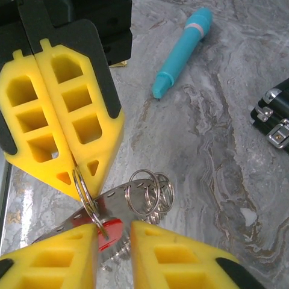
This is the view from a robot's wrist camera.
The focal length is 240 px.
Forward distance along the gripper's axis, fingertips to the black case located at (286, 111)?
approx. 8.3 inches
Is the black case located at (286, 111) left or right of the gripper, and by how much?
8.6 inches to the right
